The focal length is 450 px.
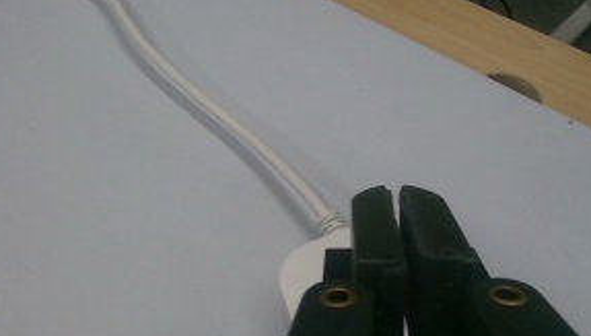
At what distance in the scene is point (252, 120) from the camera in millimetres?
275

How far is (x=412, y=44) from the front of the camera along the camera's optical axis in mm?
311

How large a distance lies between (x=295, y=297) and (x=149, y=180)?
12.0cm

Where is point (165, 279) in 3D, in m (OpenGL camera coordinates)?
(-0.061, -0.053, -0.218)

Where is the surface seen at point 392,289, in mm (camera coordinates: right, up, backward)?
(16, -21, -73)

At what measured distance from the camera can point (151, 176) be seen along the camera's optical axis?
0.256 meters

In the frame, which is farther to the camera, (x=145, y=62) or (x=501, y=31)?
(x=501, y=31)

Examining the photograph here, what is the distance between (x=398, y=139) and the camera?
26.0cm

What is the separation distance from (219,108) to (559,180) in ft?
0.655

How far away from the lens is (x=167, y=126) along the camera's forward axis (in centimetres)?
27.7

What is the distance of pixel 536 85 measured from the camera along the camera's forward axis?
307 millimetres

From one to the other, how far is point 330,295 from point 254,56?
10.20 inches

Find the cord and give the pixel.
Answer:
[206, 104]

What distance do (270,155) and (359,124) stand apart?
0.061 m

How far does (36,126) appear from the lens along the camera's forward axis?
0.930ft

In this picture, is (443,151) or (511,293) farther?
(443,151)

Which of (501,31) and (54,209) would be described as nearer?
(54,209)

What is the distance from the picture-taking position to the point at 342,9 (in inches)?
13.30
